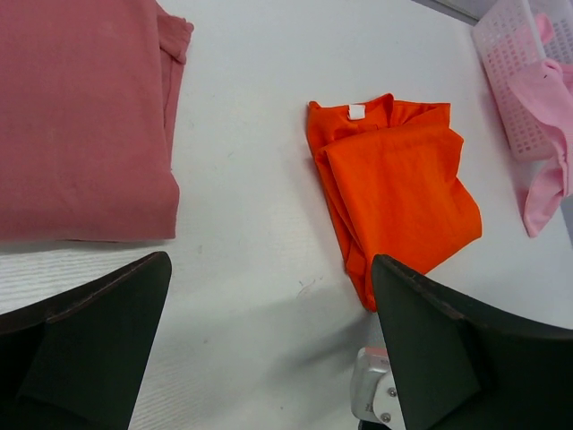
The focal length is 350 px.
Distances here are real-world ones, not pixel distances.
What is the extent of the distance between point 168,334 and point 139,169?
128 mm

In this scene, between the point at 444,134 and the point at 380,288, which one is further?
the point at 444,134

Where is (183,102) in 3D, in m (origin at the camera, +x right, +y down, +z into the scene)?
(-0.089, -0.106, 0.314)

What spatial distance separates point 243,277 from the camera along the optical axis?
0.312 metres

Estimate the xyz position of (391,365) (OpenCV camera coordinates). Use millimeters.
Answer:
(39, 52, 125)

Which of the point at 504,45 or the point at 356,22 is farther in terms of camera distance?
the point at 504,45

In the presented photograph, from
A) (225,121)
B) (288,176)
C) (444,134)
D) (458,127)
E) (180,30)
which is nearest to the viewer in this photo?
(180,30)

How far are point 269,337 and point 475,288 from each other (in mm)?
346

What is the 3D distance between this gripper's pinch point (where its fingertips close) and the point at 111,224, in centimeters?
12.3

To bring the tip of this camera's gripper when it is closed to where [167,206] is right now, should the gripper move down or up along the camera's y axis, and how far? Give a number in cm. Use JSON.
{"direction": "up", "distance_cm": 2.6}

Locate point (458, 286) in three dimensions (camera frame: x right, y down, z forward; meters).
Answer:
(0.242, 0.090, 0.479)

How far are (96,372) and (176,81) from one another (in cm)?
26.8

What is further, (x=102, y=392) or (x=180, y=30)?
(x=180, y=30)

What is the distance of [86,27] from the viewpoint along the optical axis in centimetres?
22.1

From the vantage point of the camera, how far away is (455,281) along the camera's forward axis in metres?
0.476

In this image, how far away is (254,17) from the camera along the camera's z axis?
0.378 meters

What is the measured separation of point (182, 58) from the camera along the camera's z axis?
30.2 cm

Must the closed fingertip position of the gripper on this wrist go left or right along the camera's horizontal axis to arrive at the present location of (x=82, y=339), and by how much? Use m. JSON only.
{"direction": "left", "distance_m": 0.045}

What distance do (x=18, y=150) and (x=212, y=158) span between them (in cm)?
15.4

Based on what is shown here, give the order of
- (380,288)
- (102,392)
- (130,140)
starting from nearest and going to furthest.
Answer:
1. (102,392)
2. (380,288)
3. (130,140)

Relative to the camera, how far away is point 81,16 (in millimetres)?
221

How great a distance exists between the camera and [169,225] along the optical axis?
24.6cm

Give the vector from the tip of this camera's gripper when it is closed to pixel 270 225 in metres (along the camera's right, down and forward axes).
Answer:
(-0.006, -0.012, 0.188)

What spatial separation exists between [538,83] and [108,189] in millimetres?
638

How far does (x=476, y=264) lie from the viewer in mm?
513

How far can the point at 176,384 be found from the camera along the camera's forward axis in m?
0.263

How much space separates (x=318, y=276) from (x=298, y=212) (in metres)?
0.067
